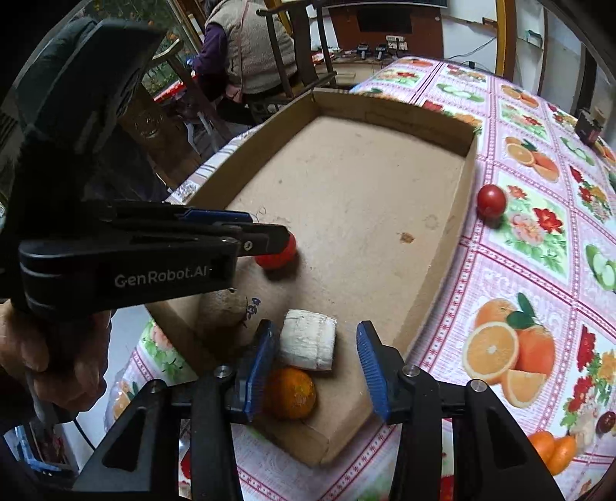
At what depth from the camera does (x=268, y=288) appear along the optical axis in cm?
17.8

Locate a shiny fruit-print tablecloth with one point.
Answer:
(531, 270)

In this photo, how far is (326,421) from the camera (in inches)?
5.17

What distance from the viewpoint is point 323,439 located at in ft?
0.403

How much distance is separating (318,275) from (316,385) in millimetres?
79

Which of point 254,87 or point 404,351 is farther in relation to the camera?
point 254,87

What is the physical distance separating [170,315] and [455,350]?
0.731 feet

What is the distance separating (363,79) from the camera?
1.601m

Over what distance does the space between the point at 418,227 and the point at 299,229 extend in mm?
98

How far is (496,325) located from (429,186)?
0.436 ft

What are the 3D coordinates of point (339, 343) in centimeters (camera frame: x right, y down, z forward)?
(1.7, 5.2, 15.2)

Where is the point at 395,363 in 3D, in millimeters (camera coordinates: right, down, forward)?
(33, 40, 86)

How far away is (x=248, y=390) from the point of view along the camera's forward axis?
73 millimetres

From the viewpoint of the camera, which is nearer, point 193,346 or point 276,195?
point 193,346

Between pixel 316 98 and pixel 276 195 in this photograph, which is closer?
pixel 276 195

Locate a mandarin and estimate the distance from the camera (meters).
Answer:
(290,393), 0.119 meters

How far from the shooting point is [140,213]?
4.44 inches

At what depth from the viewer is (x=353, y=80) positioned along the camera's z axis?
1.656 meters

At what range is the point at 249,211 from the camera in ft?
0.709
